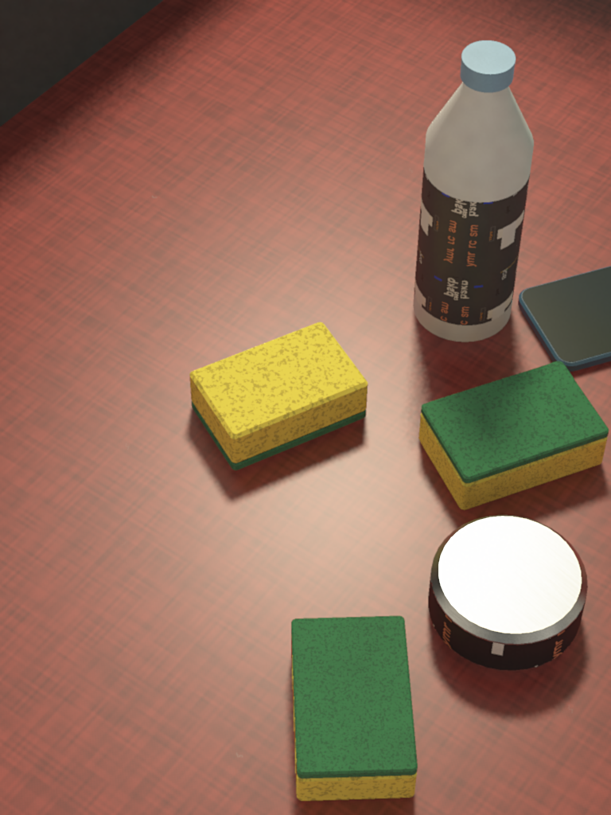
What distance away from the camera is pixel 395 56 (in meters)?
1.294

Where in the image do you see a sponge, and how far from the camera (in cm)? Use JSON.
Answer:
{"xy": [512, 434], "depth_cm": 101.6}

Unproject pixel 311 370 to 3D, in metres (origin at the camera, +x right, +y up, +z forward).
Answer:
(0.004, 0.022, 1.047)

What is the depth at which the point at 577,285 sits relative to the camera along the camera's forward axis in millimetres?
1128

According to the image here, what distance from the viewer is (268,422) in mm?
1021

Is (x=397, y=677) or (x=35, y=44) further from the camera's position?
(x=35, y=44)

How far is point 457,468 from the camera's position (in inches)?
39.39

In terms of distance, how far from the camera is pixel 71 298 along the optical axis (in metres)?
1.129

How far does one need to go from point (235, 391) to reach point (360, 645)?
189 millimetres

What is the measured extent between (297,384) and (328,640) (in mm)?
179

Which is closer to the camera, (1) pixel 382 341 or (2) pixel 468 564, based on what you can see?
(2) pixel 468 564

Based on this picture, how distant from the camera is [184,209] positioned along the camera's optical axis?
1.184 meters

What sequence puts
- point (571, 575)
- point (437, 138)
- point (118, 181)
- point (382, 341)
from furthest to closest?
1. point (118, 181)
2. point (382, 341)
3. point (437, 138)
4. point (571, 575)

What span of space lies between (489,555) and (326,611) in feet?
0.316

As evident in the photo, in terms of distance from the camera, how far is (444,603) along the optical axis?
36.89 inches

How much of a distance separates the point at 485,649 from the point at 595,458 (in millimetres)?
160

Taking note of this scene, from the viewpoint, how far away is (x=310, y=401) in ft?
3.381

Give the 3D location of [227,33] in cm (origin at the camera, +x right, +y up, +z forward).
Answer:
(-5.9, 28.0, 131.0)
